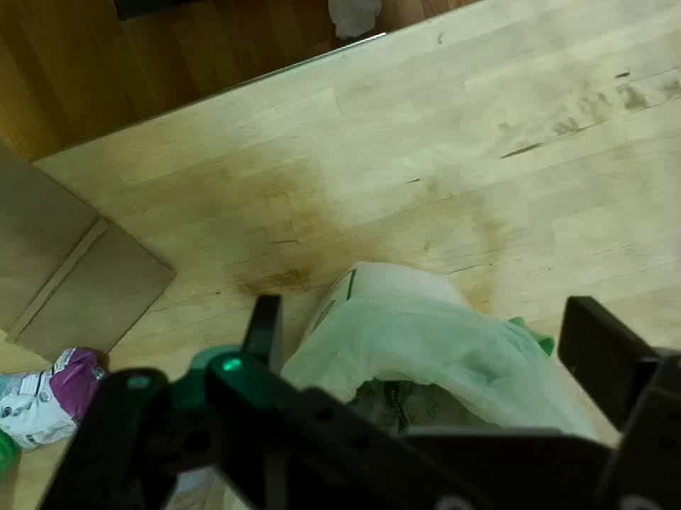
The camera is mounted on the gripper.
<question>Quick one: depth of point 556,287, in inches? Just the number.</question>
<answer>18.5</answer>
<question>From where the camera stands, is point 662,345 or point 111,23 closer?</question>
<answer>point 662,345</answer>
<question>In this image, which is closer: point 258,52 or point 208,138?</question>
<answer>point 208,138</answer>
